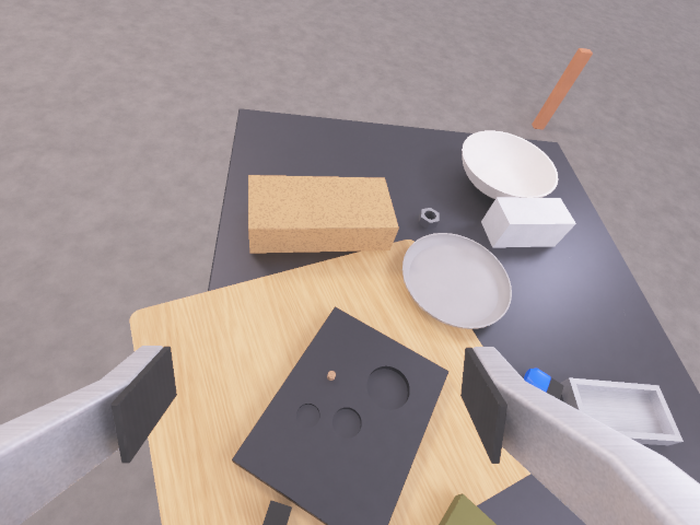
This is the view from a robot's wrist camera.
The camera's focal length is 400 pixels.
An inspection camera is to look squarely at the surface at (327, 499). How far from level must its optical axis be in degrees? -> 90 deg
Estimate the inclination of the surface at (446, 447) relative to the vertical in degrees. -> 90 deg
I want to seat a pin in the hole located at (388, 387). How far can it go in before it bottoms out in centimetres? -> 0.8 cm
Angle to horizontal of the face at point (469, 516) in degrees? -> 0 deg
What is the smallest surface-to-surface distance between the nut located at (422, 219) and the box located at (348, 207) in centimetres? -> 5.2 cm
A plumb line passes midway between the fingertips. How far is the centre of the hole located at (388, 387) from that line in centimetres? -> 12.1 cm
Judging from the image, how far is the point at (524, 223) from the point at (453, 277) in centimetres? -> 11.9 cm
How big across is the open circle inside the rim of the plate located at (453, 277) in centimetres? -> 13.7 cm
